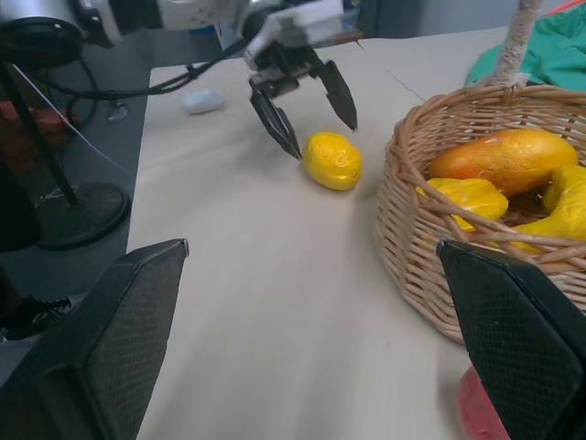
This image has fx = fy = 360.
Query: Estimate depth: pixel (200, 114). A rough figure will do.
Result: 50cm.
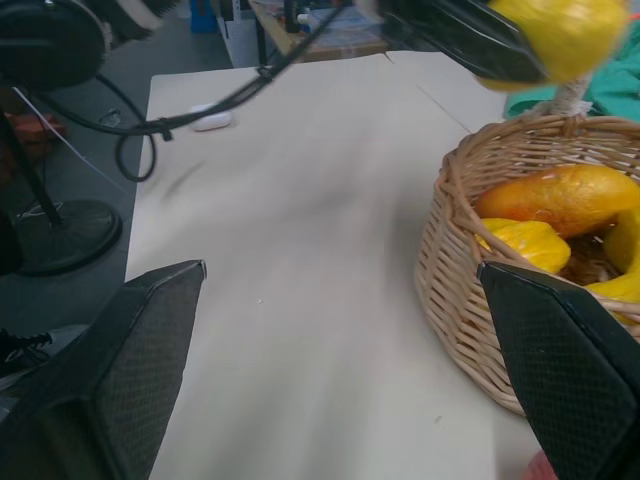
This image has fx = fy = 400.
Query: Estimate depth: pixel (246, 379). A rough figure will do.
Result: 24cm.
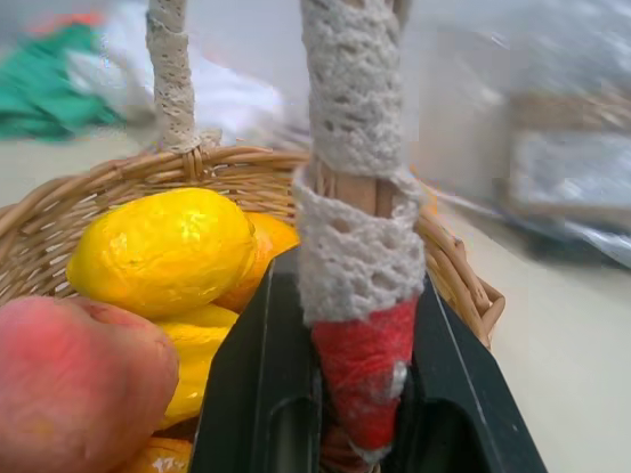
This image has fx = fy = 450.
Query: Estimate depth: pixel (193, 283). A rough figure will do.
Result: 16cm.
